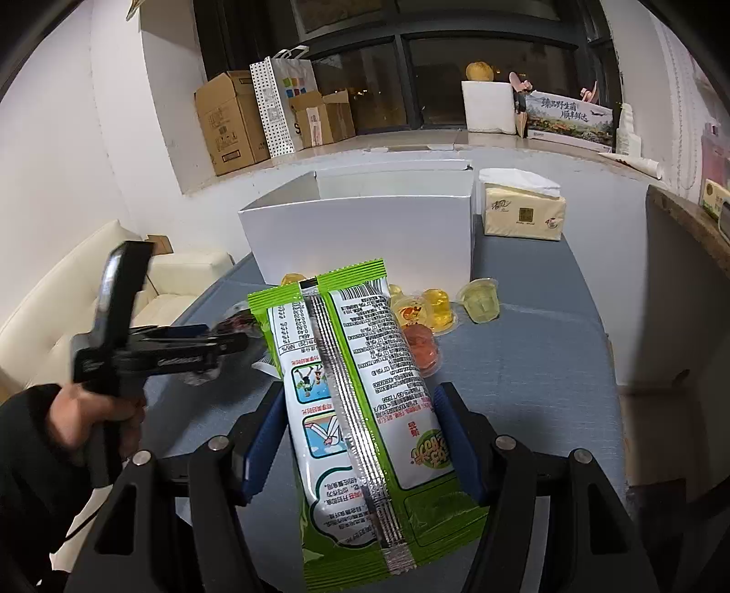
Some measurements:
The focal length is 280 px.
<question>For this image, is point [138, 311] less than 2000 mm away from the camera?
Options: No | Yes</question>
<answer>Yes</answer>
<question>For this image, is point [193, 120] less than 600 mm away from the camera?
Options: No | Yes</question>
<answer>No</answer>
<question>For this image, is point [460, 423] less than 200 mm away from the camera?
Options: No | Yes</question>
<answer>Yes</answer>
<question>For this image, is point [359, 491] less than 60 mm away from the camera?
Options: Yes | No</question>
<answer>No</answer>
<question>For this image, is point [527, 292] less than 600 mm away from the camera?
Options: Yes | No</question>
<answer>Yes</answer>
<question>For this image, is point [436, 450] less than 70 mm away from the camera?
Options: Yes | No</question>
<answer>No</answer>
